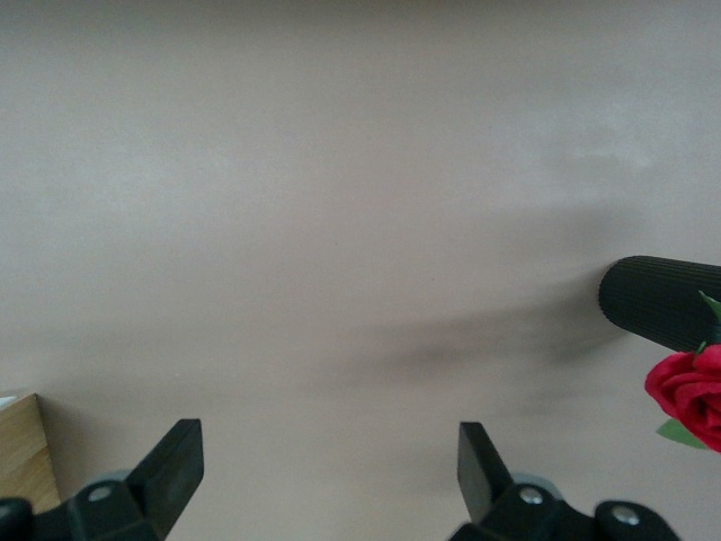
The scene depth at the cabinet at 20,452 is 54.8 cm.
Along the camera's viewing axis, the red rose at 687,389 is 22.3 cm out.
The distance between the lens and pixel 617,211 is 55.1 cm.
Looking through the camera, pixel 452,325 is about 57.1 cm away.
Pixel 639,32 sits 52.4 cm from the camera.
